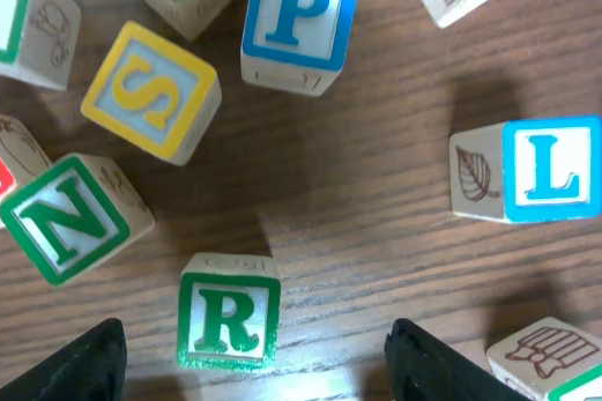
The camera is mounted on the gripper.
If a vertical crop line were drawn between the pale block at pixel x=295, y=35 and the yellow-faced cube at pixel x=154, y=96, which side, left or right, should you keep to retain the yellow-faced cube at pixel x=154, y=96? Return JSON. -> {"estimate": "left"}
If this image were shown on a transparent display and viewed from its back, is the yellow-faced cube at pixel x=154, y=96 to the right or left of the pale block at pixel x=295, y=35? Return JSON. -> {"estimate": "right"}
